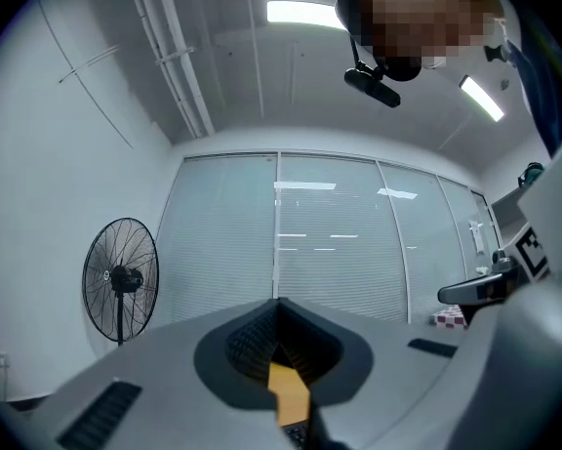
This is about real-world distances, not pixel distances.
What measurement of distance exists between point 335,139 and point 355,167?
42.8 centimetres

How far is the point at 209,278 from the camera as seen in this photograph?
0.960 metres

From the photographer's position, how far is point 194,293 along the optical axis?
915mm

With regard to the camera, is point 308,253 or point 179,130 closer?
point 308,253

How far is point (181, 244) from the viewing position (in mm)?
1038

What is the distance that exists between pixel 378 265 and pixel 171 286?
1625mm

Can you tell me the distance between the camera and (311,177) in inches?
50.91

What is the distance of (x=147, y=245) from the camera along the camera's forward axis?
0.947 meters

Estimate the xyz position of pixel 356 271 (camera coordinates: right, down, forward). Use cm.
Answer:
(56.8, 34.8, 100.9)

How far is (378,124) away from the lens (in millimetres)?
1690

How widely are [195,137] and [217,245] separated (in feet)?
4.430

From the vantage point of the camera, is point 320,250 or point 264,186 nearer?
point 320,250

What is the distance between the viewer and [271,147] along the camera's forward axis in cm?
139.1

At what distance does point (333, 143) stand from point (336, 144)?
0.110ft

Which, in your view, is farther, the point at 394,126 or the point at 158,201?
the point at 394,126

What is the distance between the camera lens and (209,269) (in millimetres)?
983

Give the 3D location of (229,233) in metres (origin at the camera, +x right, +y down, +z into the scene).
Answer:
(-0.392, 0.066, 1.085)

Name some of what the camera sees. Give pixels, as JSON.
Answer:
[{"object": "fan", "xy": [120, 278]}]
